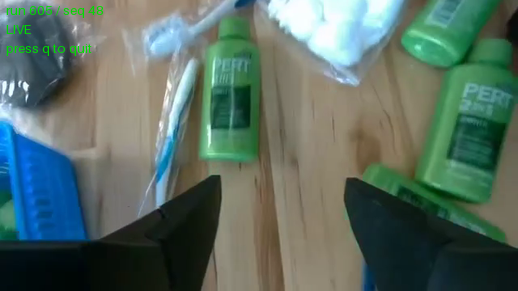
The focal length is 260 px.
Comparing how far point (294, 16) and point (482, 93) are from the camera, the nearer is point (482, 93).
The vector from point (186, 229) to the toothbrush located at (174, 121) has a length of 5 inches.
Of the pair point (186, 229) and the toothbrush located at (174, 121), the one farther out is the toothbrush located at (174, 121).
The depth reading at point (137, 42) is 8 inches.
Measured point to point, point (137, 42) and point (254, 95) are 5 inches apart.
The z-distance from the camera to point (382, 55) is 7 inches.
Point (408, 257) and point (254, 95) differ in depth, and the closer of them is point (408, 257).
